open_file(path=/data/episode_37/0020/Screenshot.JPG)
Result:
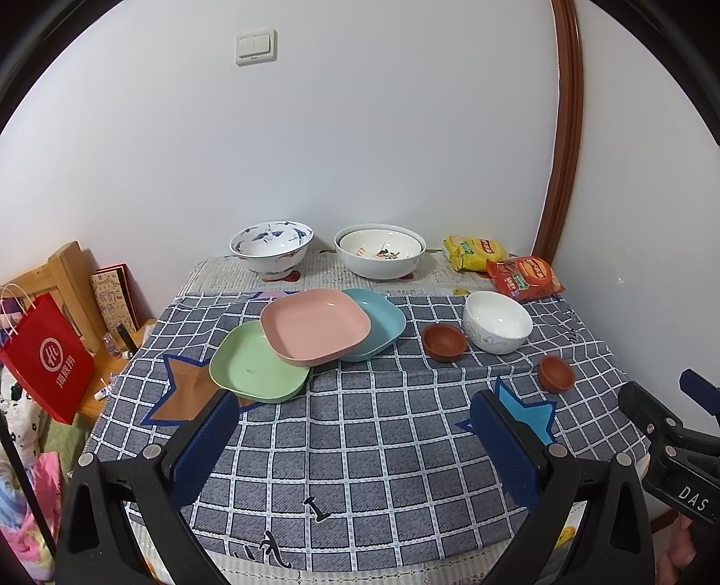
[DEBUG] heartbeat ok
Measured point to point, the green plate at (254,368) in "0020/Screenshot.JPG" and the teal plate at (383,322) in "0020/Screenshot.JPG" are 22 cm apart.
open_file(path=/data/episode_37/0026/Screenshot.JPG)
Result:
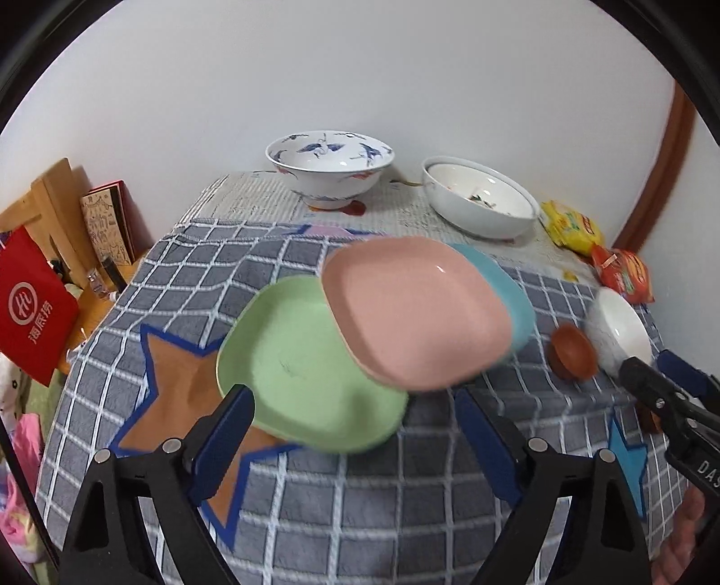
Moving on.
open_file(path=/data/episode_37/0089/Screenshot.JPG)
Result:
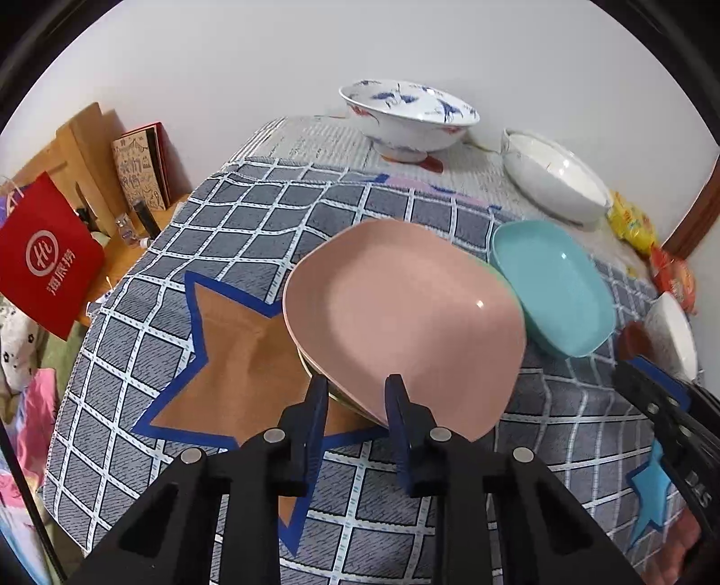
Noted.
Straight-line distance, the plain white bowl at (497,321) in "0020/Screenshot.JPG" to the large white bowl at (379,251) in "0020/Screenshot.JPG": 32 cm.
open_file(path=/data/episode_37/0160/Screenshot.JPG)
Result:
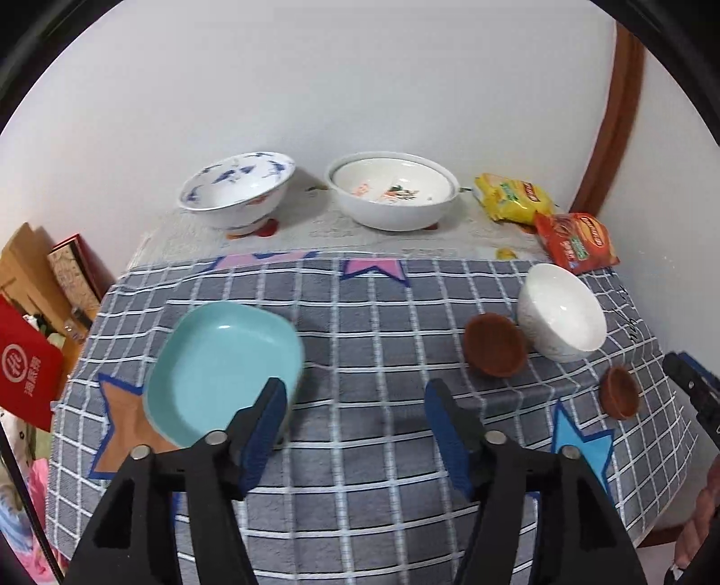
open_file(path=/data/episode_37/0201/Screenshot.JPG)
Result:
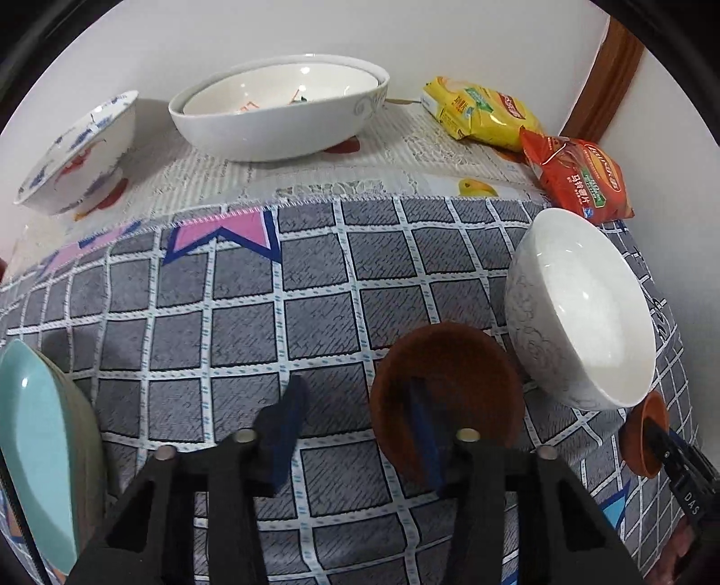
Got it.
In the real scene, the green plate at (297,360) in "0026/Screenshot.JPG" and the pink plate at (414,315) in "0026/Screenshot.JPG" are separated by 10 cm, point to point.
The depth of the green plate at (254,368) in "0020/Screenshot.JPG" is 38 cm.
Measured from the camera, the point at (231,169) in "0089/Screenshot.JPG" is 27 cm away.
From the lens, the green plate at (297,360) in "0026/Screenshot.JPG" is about 22 cm away.
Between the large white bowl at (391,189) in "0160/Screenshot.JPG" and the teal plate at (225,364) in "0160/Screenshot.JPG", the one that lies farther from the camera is the large white bowl.
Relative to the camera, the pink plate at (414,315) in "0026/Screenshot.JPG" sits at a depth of 23 cm.
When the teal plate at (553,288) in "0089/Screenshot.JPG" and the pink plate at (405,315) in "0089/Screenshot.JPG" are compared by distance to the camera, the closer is the pink plate.
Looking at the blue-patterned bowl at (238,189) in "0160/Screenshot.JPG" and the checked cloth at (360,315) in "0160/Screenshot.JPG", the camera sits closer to the checked cloth.
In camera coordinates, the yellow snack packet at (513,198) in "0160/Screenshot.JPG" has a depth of 38 cm.
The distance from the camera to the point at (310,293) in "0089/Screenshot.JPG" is 16 cm.
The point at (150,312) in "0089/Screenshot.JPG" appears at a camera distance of 16 cm.
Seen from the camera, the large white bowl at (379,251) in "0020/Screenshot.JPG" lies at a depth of 65 cm.
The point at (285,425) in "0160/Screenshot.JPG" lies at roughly 21 cm from the camera.
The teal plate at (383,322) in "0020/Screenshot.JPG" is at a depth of 46 cm.
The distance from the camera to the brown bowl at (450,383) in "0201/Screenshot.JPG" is 12 cm.
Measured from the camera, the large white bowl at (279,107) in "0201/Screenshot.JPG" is 13 cm away.
